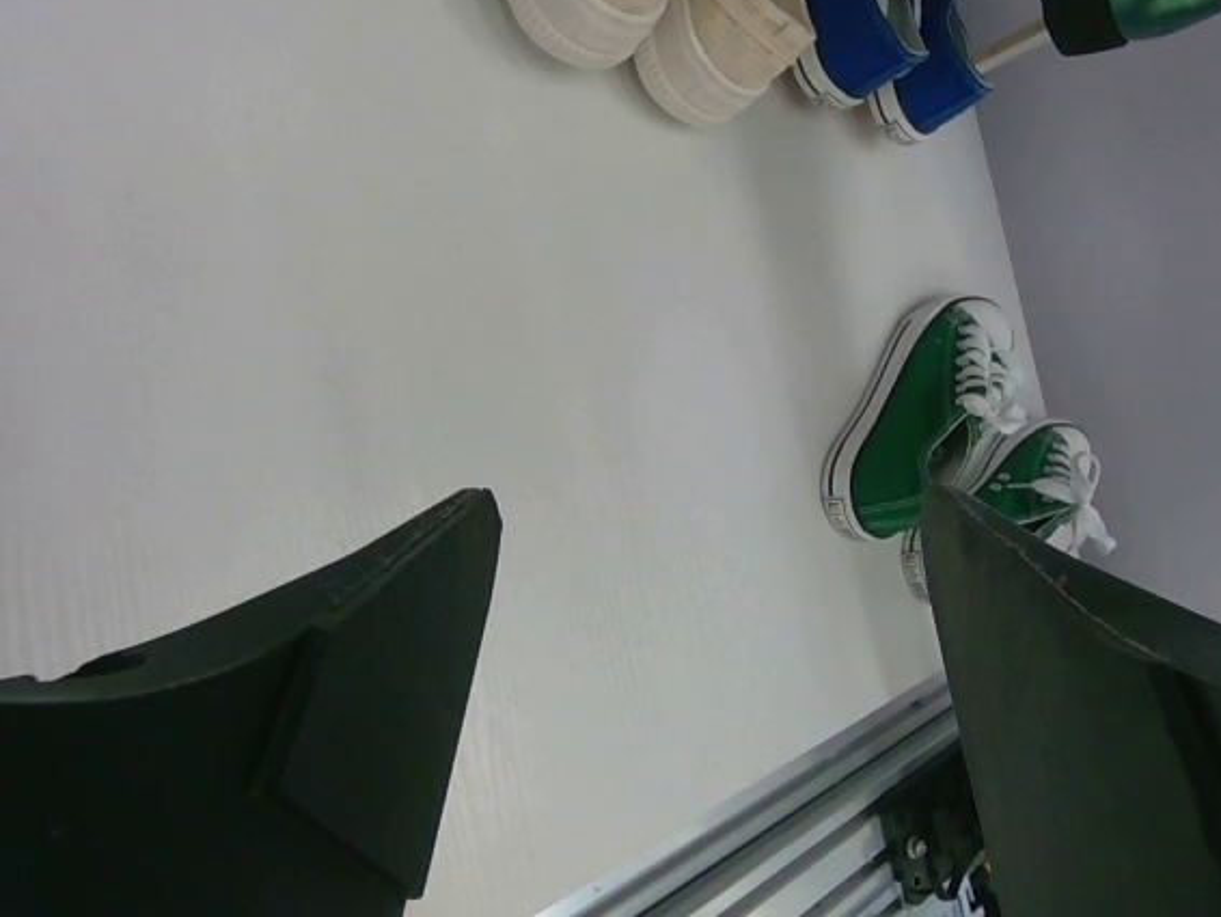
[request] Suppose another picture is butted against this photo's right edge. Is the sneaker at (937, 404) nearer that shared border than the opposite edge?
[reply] Yes.
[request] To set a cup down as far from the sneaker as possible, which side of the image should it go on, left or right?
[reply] Left.
